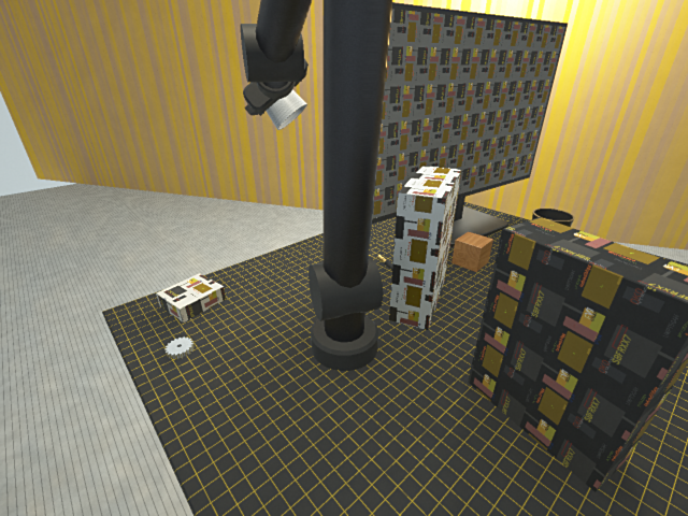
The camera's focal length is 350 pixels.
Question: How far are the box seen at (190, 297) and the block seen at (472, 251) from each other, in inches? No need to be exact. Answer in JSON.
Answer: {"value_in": 20}

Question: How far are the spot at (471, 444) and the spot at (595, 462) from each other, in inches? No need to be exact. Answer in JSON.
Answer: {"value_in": 4}

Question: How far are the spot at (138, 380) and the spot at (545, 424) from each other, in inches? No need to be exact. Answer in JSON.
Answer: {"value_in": 19}

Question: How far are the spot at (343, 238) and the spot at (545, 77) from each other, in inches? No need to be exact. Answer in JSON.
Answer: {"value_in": 32}

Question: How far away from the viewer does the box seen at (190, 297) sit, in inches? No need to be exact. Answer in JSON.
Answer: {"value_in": 22}

